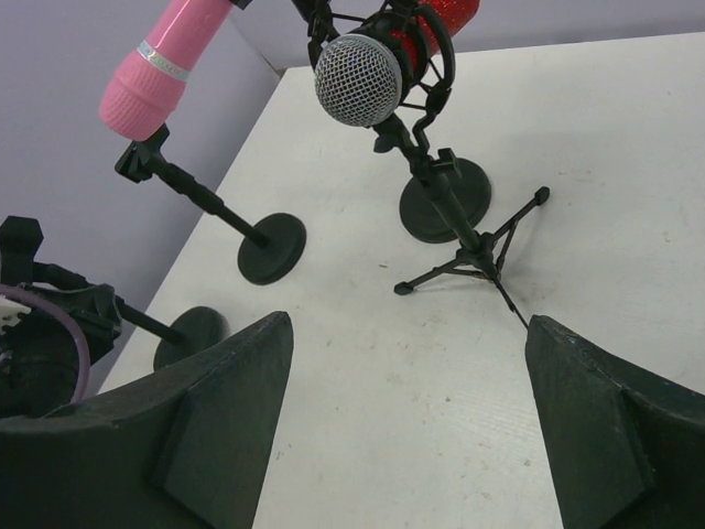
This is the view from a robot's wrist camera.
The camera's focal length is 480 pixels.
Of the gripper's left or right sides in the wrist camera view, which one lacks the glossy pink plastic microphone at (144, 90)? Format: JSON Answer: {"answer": "right"}
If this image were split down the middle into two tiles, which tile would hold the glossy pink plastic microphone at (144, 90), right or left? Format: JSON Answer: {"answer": "left"}
